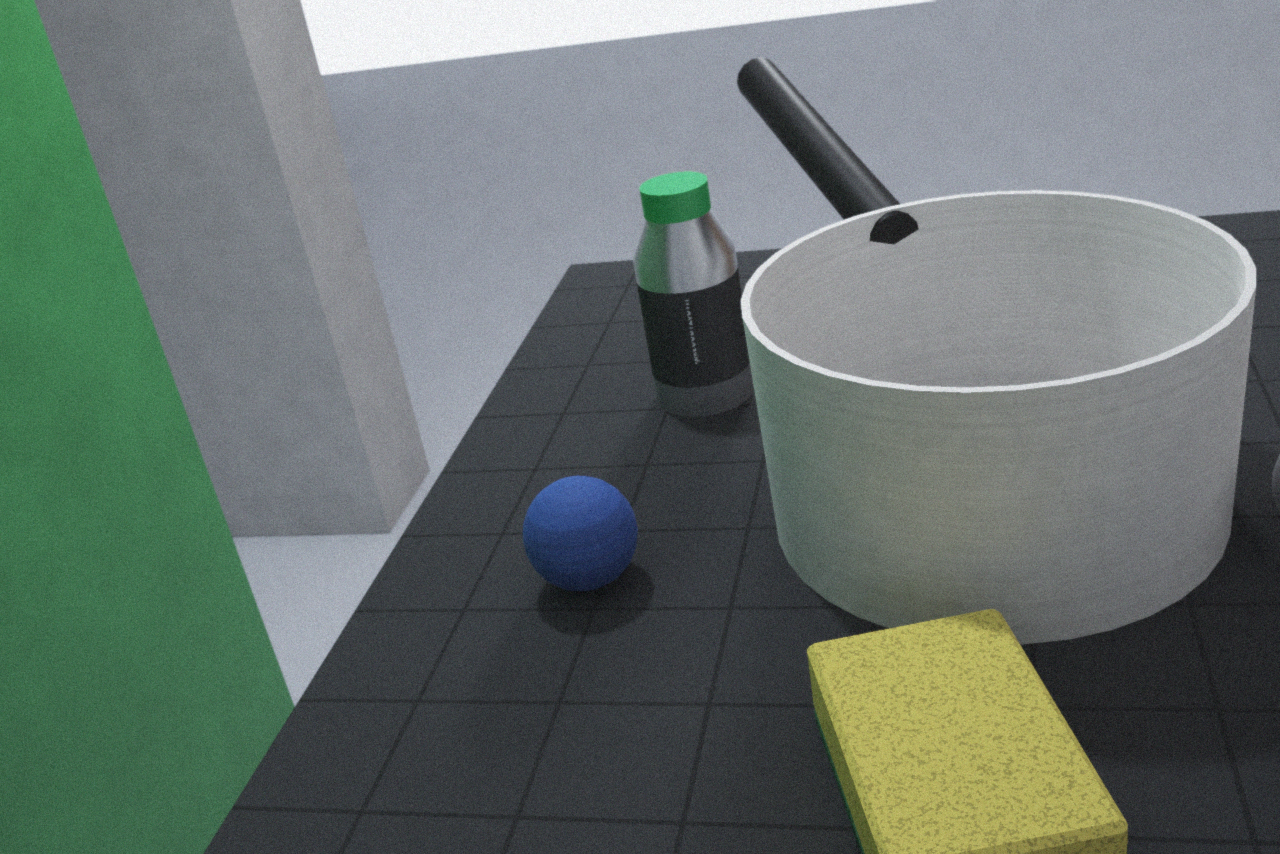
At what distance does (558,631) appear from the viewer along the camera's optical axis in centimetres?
46.6

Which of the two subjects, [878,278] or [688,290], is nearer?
[878,278]

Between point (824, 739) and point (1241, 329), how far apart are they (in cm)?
18.0

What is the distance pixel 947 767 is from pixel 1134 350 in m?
0.239

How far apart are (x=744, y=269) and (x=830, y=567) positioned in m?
0.325

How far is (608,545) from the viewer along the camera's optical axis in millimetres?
463

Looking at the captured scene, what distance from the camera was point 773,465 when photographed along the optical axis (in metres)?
0.460

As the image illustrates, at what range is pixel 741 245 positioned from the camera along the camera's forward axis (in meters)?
2.908

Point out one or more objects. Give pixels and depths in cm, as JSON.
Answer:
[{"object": "ball", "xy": [580, 533], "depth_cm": 46.0}]

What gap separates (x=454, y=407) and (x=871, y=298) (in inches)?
76.04

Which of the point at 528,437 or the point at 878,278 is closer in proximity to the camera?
the point at 878,278

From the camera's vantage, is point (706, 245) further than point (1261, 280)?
No

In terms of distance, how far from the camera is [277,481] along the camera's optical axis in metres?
2.037

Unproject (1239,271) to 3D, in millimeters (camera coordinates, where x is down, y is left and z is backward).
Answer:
(-52, -199, -429)

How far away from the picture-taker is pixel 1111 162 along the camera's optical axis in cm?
299.7

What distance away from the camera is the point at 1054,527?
0.397 m

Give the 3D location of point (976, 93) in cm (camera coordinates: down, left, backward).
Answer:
(-94.5, -95.3, -365.7)

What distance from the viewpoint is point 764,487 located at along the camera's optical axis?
53.0 cm
